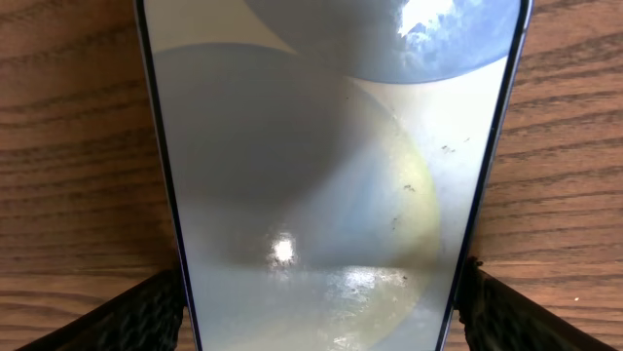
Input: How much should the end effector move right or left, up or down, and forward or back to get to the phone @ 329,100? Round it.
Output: It's 0 inches right, 2 inches up and 0 inches back.
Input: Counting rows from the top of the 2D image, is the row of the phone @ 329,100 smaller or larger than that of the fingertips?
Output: The row number is smaller for the phone @ 329,100.
